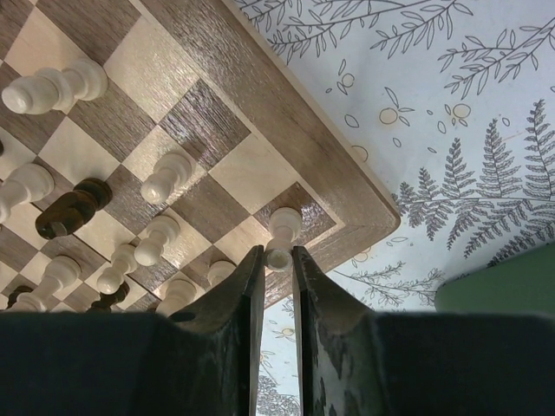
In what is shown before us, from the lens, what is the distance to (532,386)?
0.029 m

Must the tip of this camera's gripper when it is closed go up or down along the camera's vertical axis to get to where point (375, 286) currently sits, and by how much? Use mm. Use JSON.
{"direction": "down", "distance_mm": 30}

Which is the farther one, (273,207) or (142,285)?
(142,285)

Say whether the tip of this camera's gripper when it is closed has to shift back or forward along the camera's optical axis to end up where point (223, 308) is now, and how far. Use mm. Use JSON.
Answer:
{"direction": "back", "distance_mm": 68}

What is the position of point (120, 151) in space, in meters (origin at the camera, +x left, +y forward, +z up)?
(0.076, 0.160, 0.029)

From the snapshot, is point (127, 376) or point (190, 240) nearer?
point (127, 376)

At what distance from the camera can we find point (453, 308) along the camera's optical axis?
0.197 metres

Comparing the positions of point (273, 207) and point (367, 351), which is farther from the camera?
point (273, 207)

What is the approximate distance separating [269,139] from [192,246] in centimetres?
7.5

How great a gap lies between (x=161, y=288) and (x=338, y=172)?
12.7cm

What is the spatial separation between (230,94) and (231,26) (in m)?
0.025

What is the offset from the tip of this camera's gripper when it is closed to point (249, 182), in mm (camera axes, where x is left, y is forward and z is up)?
(13, 13, 33)

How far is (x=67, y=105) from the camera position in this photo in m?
0.124

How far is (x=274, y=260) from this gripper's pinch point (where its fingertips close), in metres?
0.010

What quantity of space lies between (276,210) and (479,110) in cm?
10.8

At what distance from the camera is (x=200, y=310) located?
8.0 centimetres

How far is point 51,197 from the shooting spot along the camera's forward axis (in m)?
0.177

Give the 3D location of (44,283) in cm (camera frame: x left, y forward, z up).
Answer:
(13.0, 18.5, -4.0)

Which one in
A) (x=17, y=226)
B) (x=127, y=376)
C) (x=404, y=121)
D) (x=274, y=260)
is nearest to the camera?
(x=127, y=376)

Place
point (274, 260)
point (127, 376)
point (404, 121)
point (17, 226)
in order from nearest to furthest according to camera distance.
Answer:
point (127, 376) < point (274, 260) < point (404, 121) < point (17, 226)

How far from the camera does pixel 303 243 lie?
178 mm

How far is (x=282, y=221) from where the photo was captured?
0.163 metres

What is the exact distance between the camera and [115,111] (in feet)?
0.492

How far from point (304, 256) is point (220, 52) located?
0.285 feet

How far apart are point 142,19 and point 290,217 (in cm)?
10.2

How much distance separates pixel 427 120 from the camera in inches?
6.46

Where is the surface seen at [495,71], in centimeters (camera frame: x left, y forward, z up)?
(-9.6, 15.0, 6.3)
